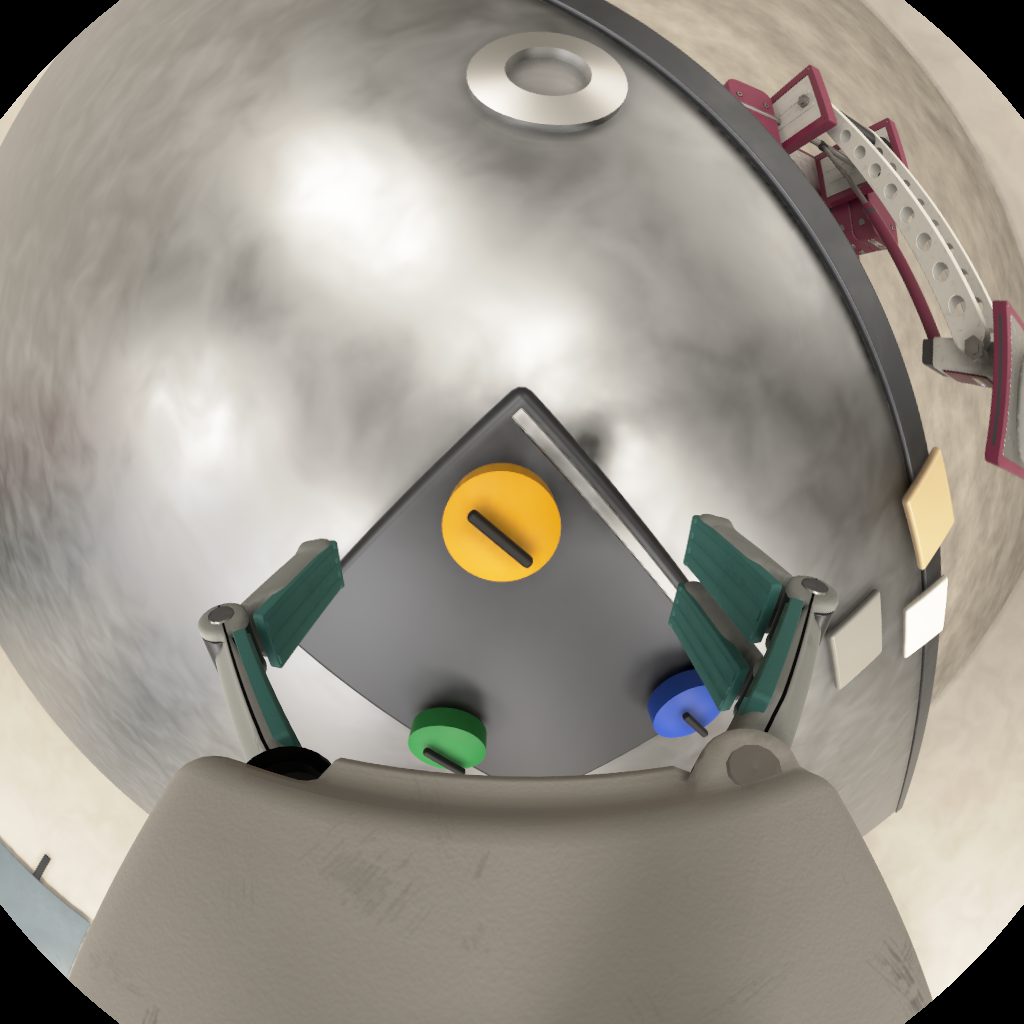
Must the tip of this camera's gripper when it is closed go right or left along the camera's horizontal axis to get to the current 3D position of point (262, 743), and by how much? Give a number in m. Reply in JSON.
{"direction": "left", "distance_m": 0.042}

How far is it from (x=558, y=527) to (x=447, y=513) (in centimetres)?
4.8

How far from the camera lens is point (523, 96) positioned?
119 mm

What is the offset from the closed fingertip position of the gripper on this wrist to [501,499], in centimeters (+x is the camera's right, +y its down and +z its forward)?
(-0.4, -2.5, 2.9)

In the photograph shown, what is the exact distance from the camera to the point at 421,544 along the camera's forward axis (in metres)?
0.197

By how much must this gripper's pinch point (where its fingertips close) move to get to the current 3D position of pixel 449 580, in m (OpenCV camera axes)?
(-0.033, 0.017, 0.075)

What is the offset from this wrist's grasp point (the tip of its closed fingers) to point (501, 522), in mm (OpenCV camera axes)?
(-4, -15, 33)

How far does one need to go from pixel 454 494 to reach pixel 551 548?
0.159ft

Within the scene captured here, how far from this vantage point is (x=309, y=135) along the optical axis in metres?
0.128

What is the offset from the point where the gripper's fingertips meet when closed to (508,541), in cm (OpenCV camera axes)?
(-0.1, -0.8, 2.8)

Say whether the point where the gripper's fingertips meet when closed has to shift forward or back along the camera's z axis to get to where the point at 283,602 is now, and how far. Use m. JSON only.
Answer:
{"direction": "back", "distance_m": 0.038}

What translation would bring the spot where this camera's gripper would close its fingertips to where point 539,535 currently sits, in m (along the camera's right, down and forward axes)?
(0.012, -0.010, 0.035)

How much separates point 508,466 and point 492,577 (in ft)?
0.166

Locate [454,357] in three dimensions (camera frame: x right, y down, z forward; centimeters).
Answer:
(-2.8, -7.6, 18.0)

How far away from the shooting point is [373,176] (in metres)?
0.143

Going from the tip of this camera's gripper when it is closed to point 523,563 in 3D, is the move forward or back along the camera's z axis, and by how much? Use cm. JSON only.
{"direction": "forward", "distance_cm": 3.0}

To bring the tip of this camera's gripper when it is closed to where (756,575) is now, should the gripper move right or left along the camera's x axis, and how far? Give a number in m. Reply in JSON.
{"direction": "right", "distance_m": 0.062}

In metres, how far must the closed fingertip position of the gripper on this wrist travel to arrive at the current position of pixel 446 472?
0.075

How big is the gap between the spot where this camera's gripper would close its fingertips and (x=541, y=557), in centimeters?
4.4

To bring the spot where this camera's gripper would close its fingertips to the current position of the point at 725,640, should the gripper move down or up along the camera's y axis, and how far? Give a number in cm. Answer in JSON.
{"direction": "down", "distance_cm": 1.8}
